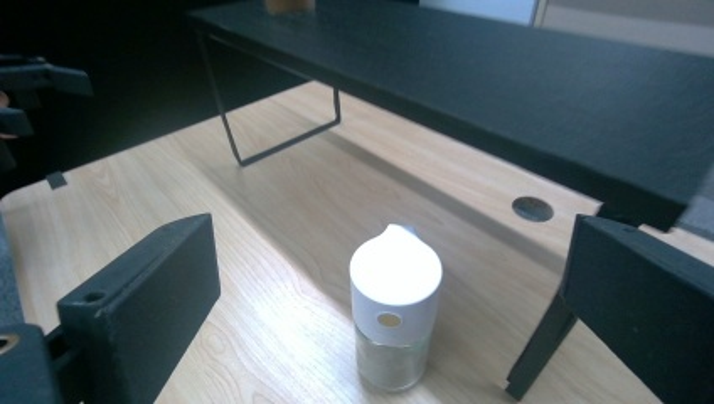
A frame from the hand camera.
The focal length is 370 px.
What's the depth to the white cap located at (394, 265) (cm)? About 27.9cm
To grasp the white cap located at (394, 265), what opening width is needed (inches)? About 2.5in
